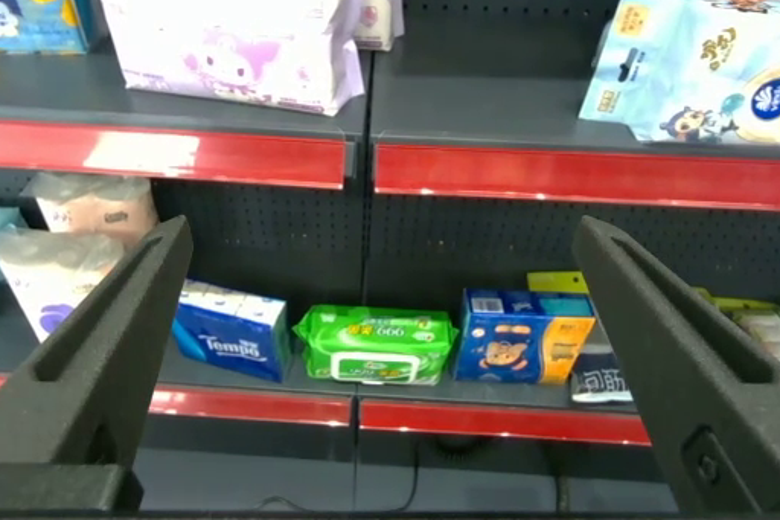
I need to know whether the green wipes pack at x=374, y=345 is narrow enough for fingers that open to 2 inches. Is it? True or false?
false
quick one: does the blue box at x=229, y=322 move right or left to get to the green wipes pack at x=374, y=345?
right
